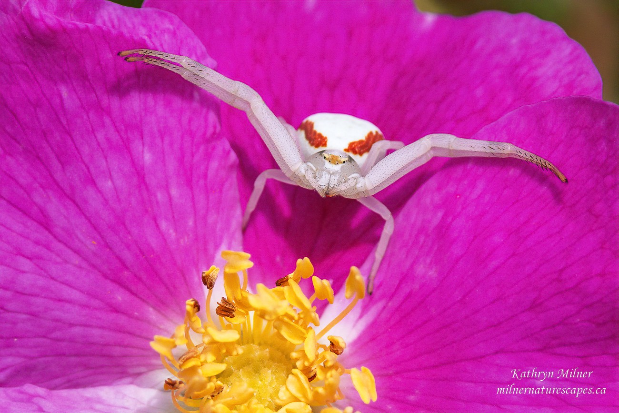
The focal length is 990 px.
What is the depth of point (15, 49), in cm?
5.5
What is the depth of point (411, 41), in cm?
6.3
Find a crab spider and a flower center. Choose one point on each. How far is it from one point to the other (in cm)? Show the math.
Crab spider: at (332, 145), depth: about 6.1 cm
Flower center: at (259, 371), depth: about 5.8 cm
Gap across the image: about 1.4 cm
Depth gap = 6.1 - 5.8 = 0.3 cm
Straight-line distance = sqrt(gap across the image^2 + depth gap^2) = sqrt(1.4^2 + 0.3^2) = 1.4 cm
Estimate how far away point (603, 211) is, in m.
0.054
